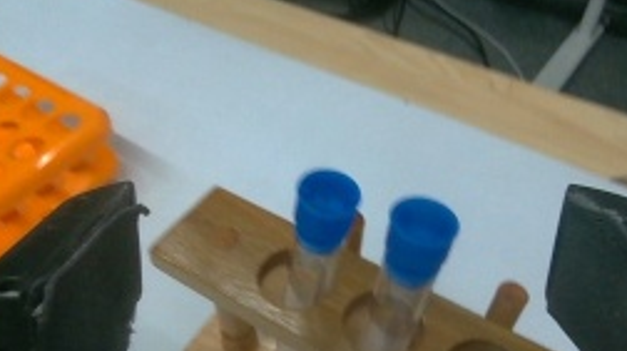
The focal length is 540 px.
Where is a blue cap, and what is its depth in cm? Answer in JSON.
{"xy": [329, 192], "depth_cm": 13.6}
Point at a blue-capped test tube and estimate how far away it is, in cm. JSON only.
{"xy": [424, 225], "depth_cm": 12.9}
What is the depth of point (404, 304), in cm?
14.0
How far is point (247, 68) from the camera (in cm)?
39.3
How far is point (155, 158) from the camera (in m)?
0.330
